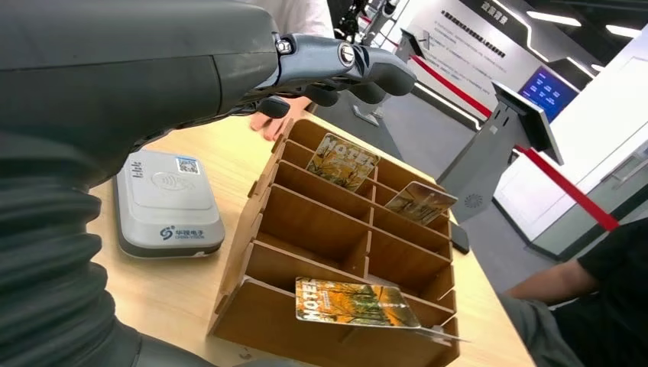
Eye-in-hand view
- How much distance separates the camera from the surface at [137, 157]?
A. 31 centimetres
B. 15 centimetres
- A.
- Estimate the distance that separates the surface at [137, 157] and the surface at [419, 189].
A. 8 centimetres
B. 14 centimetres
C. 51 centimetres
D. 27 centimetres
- D.
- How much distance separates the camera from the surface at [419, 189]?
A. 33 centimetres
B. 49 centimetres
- A.
